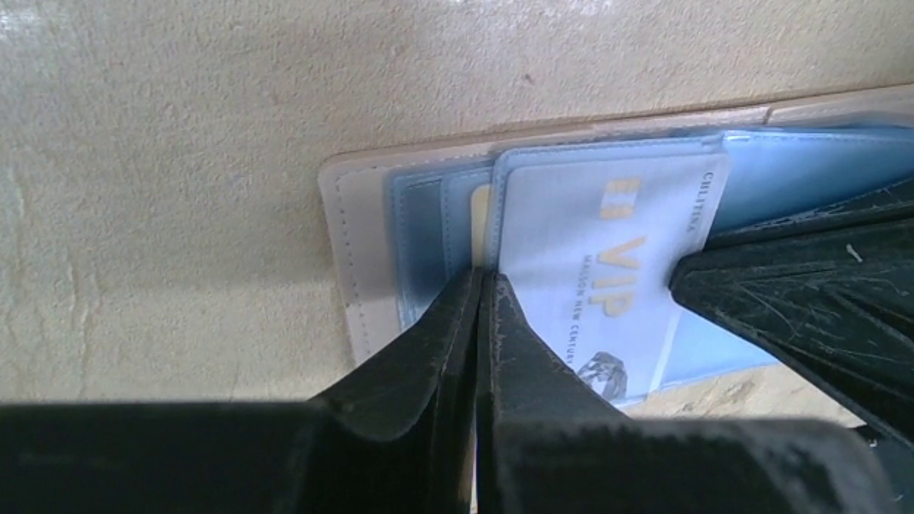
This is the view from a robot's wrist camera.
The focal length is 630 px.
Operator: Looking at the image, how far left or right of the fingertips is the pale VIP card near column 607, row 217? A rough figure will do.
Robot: Right by 3 cm.
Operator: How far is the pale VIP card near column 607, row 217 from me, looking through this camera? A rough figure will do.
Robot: 15 cm.
